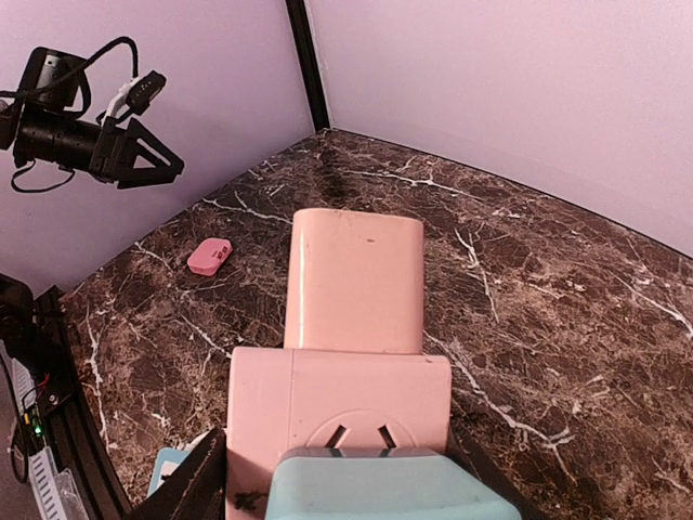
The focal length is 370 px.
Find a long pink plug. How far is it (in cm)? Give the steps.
Pixel: (356, 276)
Opposite edges: (288, 278), (422, 284)
Apparent size = sqrt((422 - 288)**2 + (284 - 278)**2) = 134 px
True size ~ 4.0 cm
Distance from the camera = focal length * true size / apparent size = 370 * 4.0 / 134 = 11.0 cm
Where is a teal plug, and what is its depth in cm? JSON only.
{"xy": [390, 489], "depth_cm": 6.1}
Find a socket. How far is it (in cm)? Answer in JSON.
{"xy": [326, 395], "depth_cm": 8.8}
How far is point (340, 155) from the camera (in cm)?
73.4
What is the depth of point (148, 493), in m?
0.28
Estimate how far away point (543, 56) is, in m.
0.43
